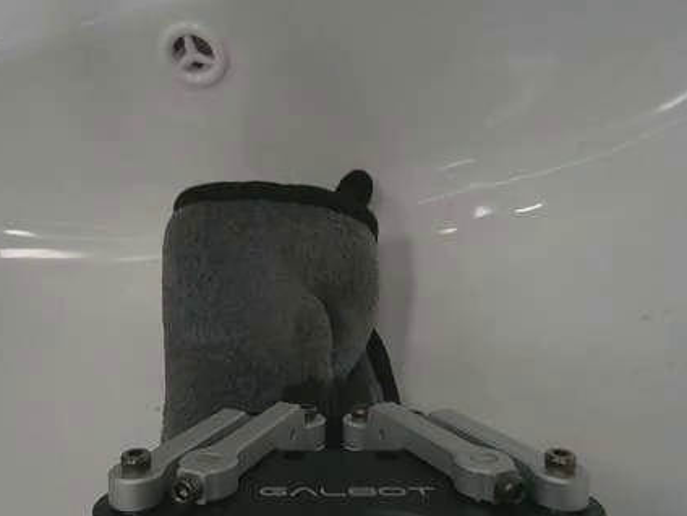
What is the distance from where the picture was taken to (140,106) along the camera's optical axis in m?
0.28

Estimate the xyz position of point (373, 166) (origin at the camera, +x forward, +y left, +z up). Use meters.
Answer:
(0.280, -0.013, 0.040)

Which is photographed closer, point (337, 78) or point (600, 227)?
point (600, 227)

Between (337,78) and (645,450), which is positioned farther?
(337,78)

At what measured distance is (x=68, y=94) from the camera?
0.932 ft

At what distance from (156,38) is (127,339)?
0.474ft

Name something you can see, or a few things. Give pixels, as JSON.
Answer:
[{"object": "folded grey towel", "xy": [264, 304]}]

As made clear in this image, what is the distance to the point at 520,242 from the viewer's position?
255 mm

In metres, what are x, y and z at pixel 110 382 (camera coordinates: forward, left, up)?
(0.298, 0.112, -0.060)

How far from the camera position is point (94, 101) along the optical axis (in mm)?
284

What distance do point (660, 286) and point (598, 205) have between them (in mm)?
38

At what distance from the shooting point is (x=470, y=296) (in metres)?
0.26

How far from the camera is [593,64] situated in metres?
0.23

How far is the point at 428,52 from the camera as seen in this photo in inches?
9.66

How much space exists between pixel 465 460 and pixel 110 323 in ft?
0.76

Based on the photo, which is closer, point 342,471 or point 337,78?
point 342,471

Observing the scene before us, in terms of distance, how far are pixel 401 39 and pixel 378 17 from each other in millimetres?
12

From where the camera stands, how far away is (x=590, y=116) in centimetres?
24.2
